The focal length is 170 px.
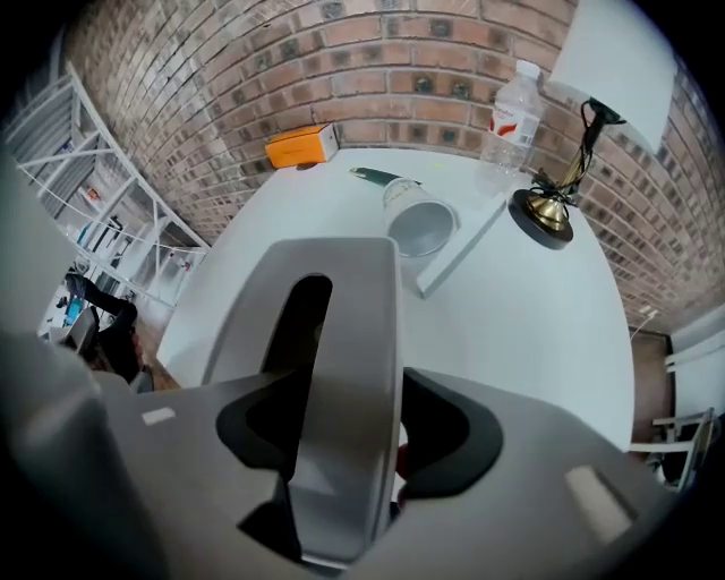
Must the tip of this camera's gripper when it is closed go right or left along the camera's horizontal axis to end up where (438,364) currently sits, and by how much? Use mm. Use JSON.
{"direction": "right", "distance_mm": 83}

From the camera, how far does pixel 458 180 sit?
27.4cm

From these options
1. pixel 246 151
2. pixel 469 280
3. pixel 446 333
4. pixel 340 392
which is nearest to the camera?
pixel 340 392

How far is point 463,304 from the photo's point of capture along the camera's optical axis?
0.17 meters

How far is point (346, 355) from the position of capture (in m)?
0.09

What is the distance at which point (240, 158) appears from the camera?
0.46 metres

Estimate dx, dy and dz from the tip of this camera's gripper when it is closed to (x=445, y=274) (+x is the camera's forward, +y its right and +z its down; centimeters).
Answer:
(7.5, 10.5, -6.6)

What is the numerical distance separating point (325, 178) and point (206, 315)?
33.5 centimetres

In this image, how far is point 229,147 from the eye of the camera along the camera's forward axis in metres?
0.42

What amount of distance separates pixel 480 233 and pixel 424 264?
0.336 feet

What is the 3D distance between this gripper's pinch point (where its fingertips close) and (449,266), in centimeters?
15.2

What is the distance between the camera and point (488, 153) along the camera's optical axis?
0.636ft

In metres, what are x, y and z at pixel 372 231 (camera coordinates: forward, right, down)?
(0.234, 0.018, -0.076)

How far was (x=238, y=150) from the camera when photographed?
0.43m

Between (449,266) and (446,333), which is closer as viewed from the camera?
(446,333)

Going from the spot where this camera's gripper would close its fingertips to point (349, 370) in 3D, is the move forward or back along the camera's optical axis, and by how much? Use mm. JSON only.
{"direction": "back", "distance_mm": 23}

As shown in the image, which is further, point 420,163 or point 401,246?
point 420,163

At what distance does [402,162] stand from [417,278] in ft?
1.00

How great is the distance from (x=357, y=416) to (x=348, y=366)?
0.03 metres

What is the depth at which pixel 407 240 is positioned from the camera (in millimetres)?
184

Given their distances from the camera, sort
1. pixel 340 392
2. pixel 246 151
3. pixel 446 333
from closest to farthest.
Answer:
pixel 340 392 → pixel 446 333 → pixel 246 151

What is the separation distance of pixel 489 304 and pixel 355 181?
302 mm

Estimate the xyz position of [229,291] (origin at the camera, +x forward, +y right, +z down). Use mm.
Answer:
(220, -193, 8)

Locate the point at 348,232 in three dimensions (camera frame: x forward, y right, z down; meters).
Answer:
(0.239, -0.016, -0.077)

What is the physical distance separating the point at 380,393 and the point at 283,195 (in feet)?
1.24

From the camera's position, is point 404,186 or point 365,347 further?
point 404,186

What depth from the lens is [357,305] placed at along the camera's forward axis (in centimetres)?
10.2
